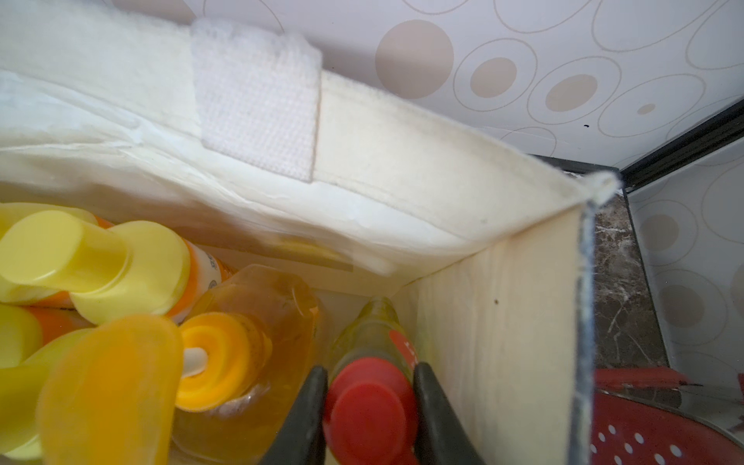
Operator: Would the bag at (x=197, y=128) mostly fit inside a crop of the image's right half?
Robot: No
Operator: Reading the photo left to right like a line of English text, do you come to the bag at (x=197, y=128) before or after the photo's centre?
Robot: Before
Operator: With pixel columns counted from the left edge, is the centre column minus the marble at (x=629, y=341)'s column negative or positive?
Robot: Negative
Operator: If I flick the marble at (x=629, y=341) sideways toward whichever left-or-right border of the image is farthest, does it go left or right?
Robot: Left
